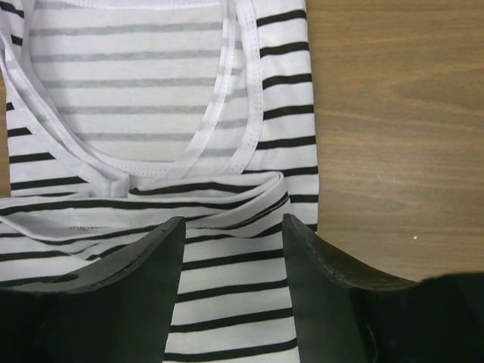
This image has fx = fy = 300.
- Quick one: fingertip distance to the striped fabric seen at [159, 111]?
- 9.9 cm
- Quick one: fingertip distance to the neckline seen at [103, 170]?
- 10.9 cm
